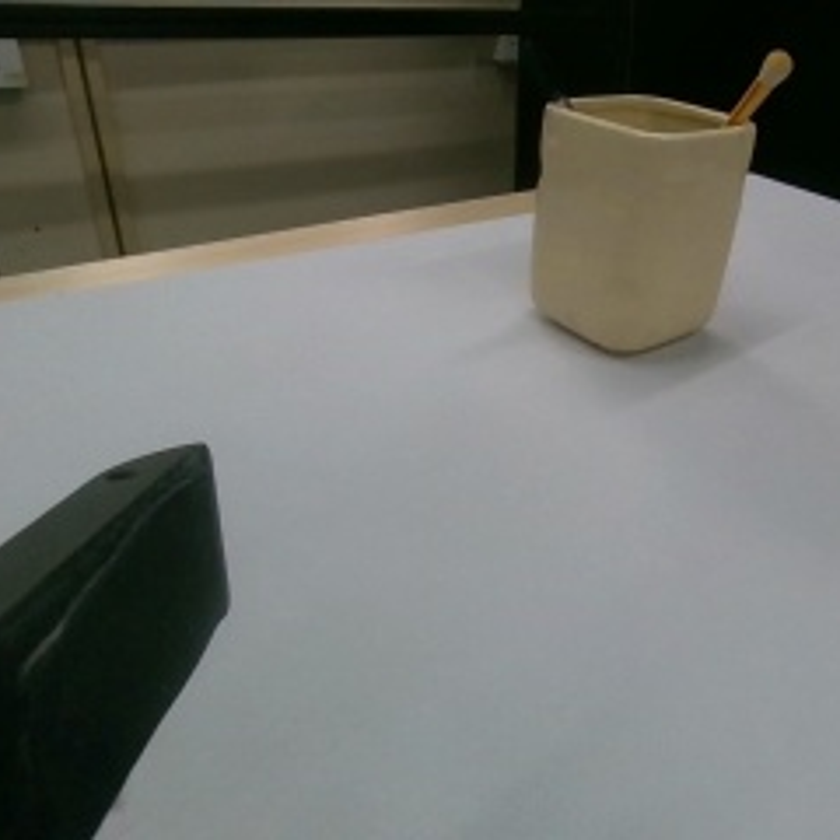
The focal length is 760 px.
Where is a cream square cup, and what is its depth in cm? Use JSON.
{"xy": [635, 218], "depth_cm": 33.9}
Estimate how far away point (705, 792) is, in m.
0.19
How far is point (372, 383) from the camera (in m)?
0.34
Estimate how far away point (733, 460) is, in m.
0.31
